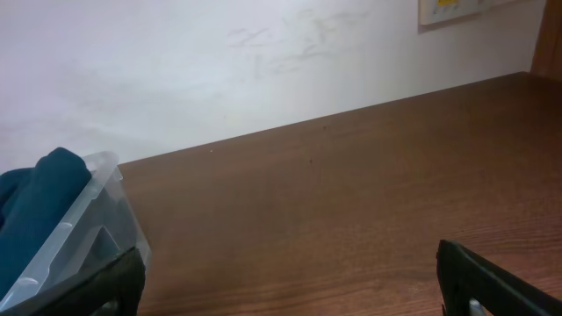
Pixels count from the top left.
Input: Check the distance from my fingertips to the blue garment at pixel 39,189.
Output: The gap is 22.5 centimeters.
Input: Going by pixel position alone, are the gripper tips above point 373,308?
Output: Yes.
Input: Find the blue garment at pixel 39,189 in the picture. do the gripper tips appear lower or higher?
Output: In the picture, the gripper tips appear lower than the blue garment at pixel 39,189.
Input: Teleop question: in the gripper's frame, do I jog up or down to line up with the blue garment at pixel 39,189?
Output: It's down in the gripper's frame.
